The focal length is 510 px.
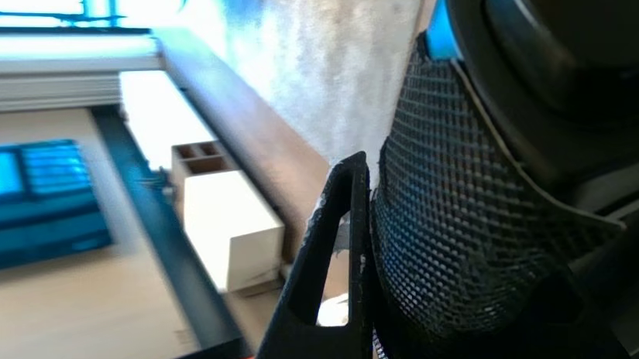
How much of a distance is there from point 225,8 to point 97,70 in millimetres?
1499

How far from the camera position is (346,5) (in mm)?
2074

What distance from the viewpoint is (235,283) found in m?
2.708

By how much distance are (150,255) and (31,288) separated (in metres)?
0.586

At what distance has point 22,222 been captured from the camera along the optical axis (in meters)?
2.912

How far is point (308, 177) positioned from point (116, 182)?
149.7 cm

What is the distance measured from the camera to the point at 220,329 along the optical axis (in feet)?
8.560

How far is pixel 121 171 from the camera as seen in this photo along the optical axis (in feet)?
11.557

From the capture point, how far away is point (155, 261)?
2.908 m

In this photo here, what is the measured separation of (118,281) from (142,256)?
0.702ft

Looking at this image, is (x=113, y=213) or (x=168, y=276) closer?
(x=168, y=276)

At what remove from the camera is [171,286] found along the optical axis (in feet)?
9.123

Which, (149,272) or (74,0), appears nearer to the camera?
(149,272)

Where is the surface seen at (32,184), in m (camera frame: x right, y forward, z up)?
(-1.715, 3.178, -0.032)

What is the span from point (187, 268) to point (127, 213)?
1.956 ft

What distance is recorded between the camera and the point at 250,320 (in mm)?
2680

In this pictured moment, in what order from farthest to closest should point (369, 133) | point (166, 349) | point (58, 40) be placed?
point (58, 40)
point (166, 349)
point (369, 133)

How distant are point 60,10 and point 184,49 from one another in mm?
1207

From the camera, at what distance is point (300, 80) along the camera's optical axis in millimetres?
2496

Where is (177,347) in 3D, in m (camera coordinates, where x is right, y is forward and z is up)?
(-0.682, 2.478, -0.818)

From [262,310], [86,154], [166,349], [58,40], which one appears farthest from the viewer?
[58,40]

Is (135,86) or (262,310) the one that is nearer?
(262,310)

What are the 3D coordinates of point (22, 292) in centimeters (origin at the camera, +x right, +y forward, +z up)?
(-145.2, 258.0, -56.0)
